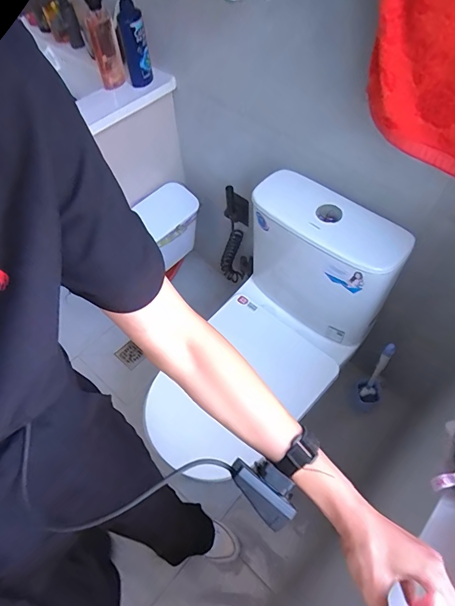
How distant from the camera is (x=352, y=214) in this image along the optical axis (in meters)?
0.878

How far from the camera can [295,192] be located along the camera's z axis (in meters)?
0.897

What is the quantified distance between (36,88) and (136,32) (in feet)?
3.051

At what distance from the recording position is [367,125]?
81.8 centimetres

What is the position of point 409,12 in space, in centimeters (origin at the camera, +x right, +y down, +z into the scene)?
(24.4, -38.9, 52.4)

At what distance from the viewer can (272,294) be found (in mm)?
1165

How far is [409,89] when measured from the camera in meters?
0.587

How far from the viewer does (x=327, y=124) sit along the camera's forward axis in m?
0.892

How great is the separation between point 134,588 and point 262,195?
4.276ft

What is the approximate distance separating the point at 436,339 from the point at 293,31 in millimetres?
912

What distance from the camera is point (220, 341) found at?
0.408 m

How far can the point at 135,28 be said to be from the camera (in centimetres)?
94.9

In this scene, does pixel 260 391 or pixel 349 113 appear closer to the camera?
pixel 260 391

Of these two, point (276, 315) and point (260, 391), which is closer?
point (260, 391)

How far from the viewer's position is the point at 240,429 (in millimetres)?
401

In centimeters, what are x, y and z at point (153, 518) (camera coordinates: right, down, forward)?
(-14.7, 42.8, 77.9)

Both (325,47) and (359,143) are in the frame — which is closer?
(325,47)

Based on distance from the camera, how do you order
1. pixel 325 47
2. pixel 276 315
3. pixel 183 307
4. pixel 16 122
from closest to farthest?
pixel 16 122 < pixel 183 307 < pixel 325 47 < pixel 276 315

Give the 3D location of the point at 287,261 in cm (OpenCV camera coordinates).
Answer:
(15.4, -10.7, 101.3)

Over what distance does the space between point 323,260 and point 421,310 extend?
47.3 cm

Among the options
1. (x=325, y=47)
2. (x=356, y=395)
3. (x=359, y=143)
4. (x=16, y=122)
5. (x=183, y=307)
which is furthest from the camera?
(x=356, y=395)

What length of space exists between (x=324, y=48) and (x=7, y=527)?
0.923 meters

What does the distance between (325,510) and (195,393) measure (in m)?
0.171
